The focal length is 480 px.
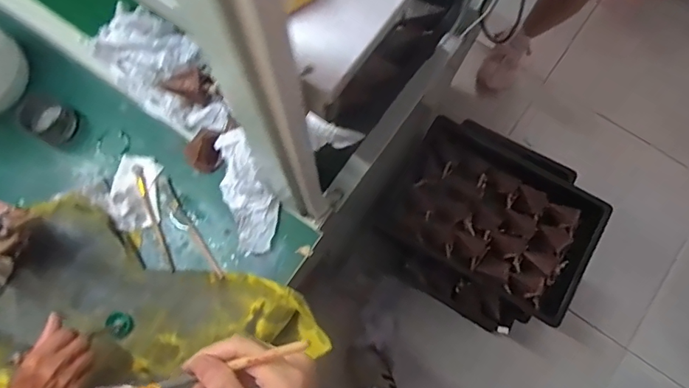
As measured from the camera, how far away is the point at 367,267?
51.76 inches

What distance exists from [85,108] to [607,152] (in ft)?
4.543

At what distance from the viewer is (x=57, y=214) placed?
0.692 metres

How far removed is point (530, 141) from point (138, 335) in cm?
123.6

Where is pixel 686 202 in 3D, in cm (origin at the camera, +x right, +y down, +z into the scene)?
(97.1, 2.4, 137.4)

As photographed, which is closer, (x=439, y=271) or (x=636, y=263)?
(x=439, y=271)

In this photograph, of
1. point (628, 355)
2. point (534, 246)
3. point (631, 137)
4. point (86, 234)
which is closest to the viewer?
point (86, 234)

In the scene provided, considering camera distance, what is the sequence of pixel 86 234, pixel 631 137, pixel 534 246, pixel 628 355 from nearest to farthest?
pixel 86 234 < pixel 534 246 < pixel 628 355 < pixel 631 137

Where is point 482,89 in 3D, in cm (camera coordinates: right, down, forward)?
(42.6, -32.1, 149.0)

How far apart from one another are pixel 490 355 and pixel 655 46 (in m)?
1.101

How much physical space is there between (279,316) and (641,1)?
1563mm

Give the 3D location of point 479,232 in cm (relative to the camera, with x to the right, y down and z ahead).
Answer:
(30.6, 8.8, 110.2)

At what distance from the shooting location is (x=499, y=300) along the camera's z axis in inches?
41.96

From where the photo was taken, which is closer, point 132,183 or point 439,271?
point 132,183

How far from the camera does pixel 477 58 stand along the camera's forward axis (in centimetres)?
146.2

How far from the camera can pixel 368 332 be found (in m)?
1.272

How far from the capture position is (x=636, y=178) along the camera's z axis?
1426 millimetres

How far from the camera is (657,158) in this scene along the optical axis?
143.8cm

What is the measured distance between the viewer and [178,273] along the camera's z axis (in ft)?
2.226

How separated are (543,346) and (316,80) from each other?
131.6 centimetres

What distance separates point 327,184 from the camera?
0.785 metres

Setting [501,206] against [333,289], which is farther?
[333,289]

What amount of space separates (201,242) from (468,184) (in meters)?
0.657
